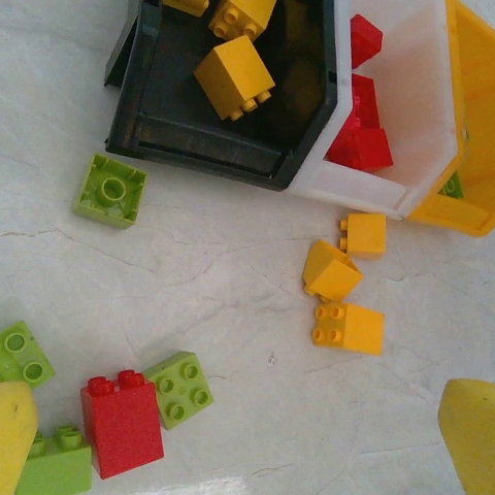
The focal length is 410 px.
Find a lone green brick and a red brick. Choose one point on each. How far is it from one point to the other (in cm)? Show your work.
Lone green brick: pixel (110, 190), depth ≈ 23.2 cm
Red brick: pixel (123, 421), depth ≈ 19.7 cm
Offset in the image plane ≈ 11.9 cm
Depth offset = 23.2 - 19.7 = 3.5 cm
Distance = √(offset in the image plane² + depth offset²) = √(11.9² + 3.5²) = 12.4 cm
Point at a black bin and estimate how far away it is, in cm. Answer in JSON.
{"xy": [220, 135], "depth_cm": 23.5}
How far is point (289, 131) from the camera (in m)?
0.263
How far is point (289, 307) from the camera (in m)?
0.297
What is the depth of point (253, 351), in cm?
27.6
